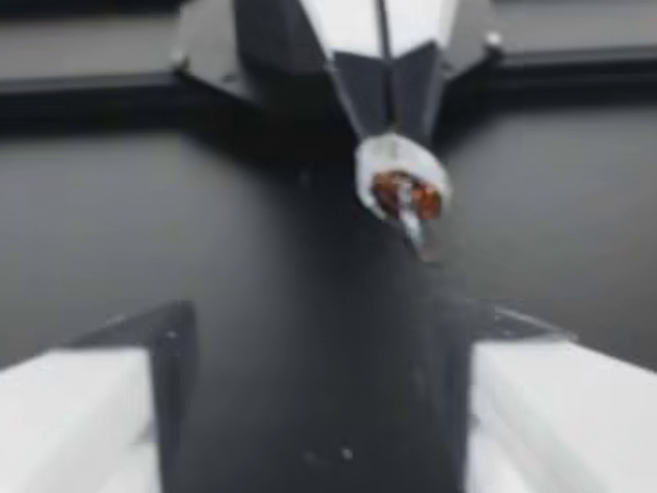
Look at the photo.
From this vantage point, how far off is the spot at pixel (292, 400), in cm?
Answer:
48.4
What's the distance to the spot at pixel (351, 315) from the camera position, in cm?
Answer:
52.6
How far does the camera sit from the spot at pixel (281, 396), in cm?
Answer:
48.7
Ranking the spot at pixel (636, 54) and the spot at pixel (393, 479) by distance from the camera, which comes out farther?
Answer:
spot at pixel (636, 54)
I need to know which of the spot at pixel (202, 432) and the spot at pixel (591, 74) is farther from the camera.
Answer:
spot at pixel (591, 74)
In the actual world, the spot at pixel (281, 396) is how far from the spot at pixel (292, 400), in cm?
Answer:
0.5
